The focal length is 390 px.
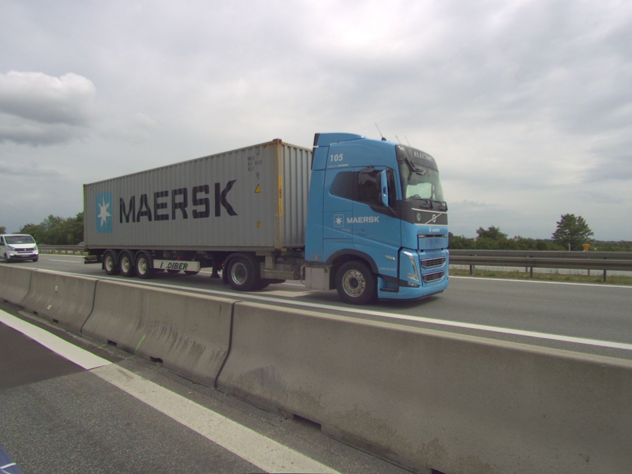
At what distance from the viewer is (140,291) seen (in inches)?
436

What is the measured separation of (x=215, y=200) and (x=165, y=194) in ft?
9.14

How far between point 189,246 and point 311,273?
16.5ft

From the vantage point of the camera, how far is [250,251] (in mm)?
10727

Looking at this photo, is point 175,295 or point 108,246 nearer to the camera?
point 175,295

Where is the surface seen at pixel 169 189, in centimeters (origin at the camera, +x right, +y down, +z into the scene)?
(-500, -158, 1312)

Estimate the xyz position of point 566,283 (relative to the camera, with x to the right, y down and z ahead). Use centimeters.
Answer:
(755, 136, 1253)

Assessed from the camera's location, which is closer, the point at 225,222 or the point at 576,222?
the point at 225,222

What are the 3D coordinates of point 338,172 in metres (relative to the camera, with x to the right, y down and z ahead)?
(0.52, -1.49, 9.44)

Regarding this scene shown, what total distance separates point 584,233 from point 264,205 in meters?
78.1

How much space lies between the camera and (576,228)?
73.5m

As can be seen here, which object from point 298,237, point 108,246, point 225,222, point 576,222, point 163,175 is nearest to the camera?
point 298,237

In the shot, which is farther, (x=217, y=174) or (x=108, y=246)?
(x=108, y=246)

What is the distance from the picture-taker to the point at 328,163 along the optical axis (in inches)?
371

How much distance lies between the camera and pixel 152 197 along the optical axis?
13.9 m

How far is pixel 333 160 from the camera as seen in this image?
9442mm

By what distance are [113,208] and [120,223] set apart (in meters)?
0.82

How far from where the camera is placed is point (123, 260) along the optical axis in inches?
599

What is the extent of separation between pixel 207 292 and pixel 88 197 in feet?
33.0

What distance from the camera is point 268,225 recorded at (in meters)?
10.4

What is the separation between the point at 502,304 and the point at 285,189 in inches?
218

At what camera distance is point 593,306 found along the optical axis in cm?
846

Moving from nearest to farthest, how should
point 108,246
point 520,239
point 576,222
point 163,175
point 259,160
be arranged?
point 259,160 < point 163,175 < point 108,246 < point 520,239 < point 576,222
